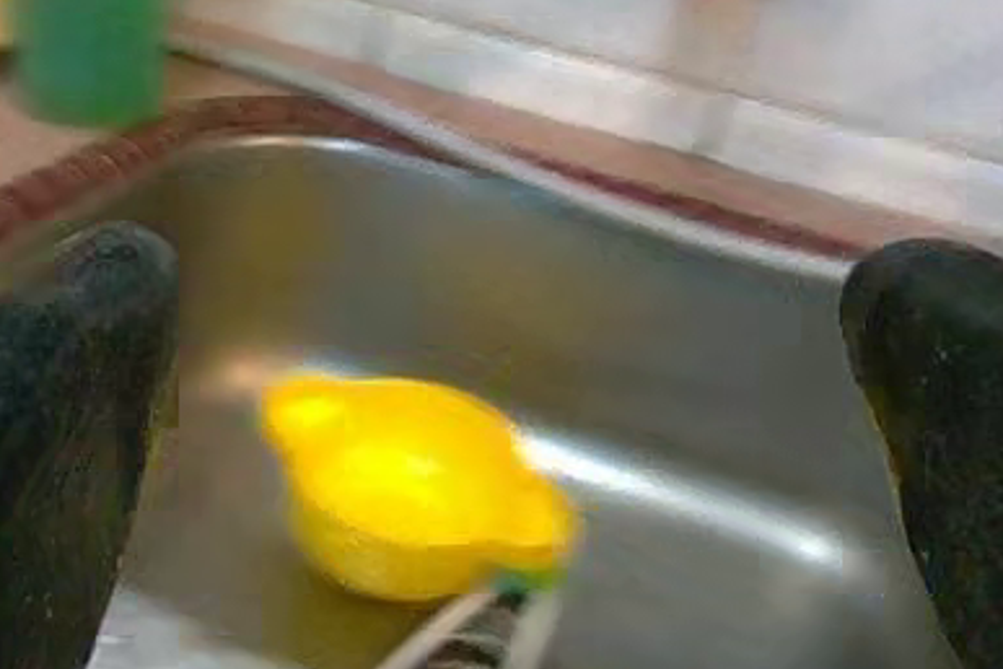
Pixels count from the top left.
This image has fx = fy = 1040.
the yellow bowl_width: 11.0 centimetres.
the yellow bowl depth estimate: 44.4 centimetres.
